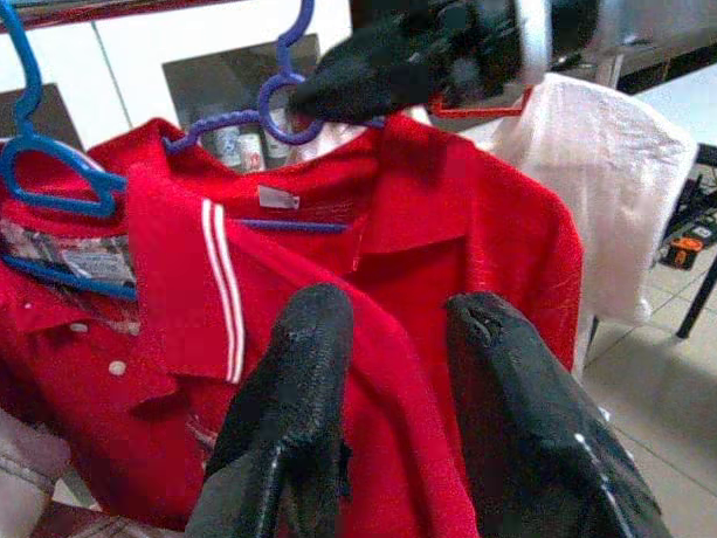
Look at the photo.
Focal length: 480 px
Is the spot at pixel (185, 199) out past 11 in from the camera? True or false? false
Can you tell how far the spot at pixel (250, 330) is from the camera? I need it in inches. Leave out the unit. 9.0
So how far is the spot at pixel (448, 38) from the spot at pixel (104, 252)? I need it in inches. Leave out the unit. 7.9
